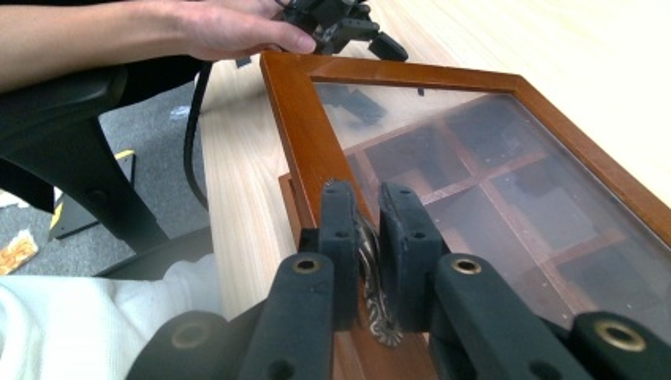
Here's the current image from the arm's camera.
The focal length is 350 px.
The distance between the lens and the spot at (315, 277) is 6.7cm.
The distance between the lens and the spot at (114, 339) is 31.5cm.
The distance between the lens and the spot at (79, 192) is 42.9cm.
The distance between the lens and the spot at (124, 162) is 152.7cm.
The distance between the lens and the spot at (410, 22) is 43.4cm.
